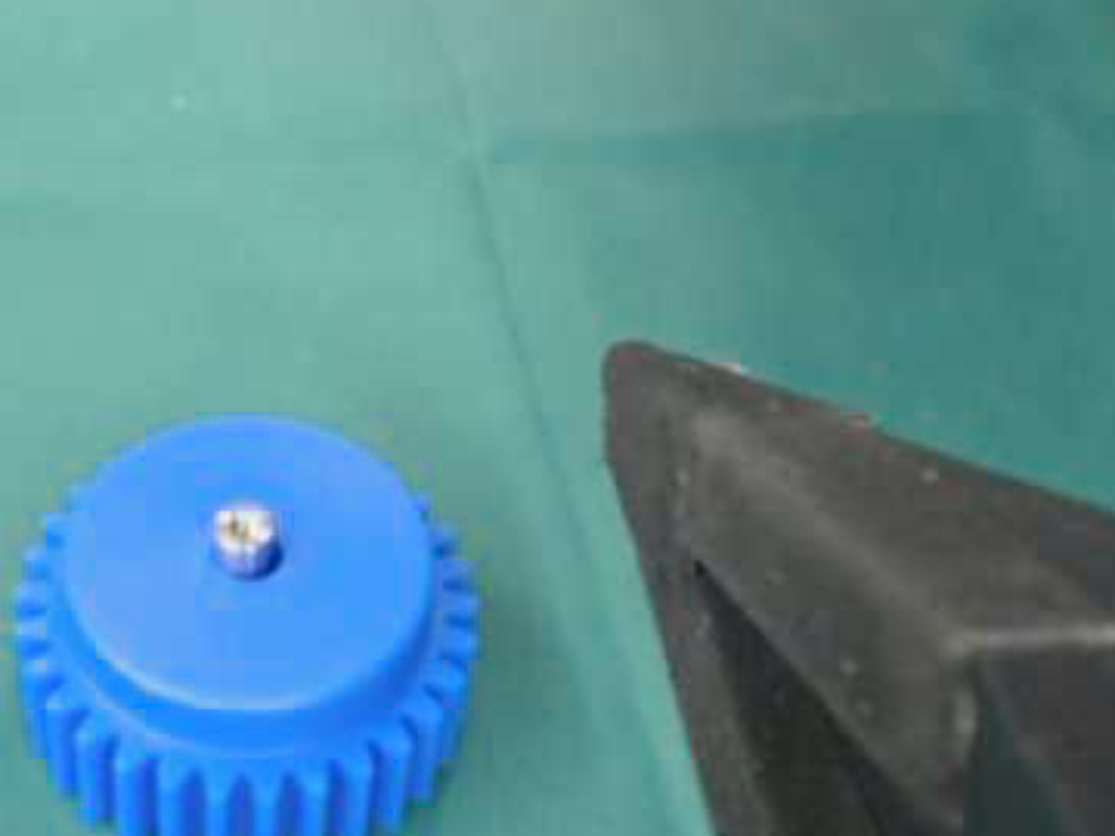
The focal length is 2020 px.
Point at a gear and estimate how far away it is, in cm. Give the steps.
Location: (243, 605)
Endpoints: (17, 648), (475, 648)
Span in the image = 475 - 17 = 458 px
True span ≈ 8.5 cm
Depth = focal length * true span / span in the image = 2020 * 8.5 / 458 = 37.5 cm
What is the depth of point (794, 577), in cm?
12.0
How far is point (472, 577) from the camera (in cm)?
41.6
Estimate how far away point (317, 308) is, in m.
0.467
